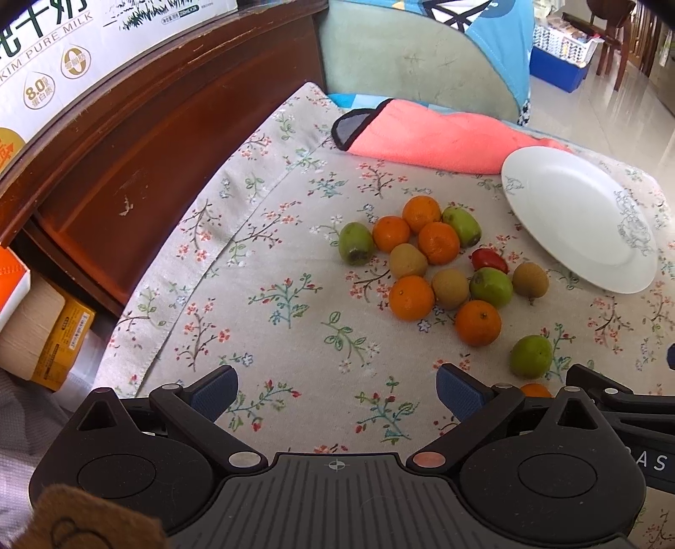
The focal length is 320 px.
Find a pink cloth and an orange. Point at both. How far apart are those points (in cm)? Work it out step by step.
Pink cloth: at (409, 132), depth ≈ 30.4 cm
Orange: at (411, 294), depth ≈ 20.7 cm
Difference across the image ≈ 17.6 cm
Depth difference = 30.4 - 20.7 = 9.7 cm
Total distance = √(difference across the image² + depth difference²) = √(17.6² + 9.7²) = 20.1 cm
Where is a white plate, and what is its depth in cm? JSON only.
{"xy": [577, 212], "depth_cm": 25.4}
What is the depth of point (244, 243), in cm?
28.3
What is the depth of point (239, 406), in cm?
20.3
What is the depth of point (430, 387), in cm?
19.6
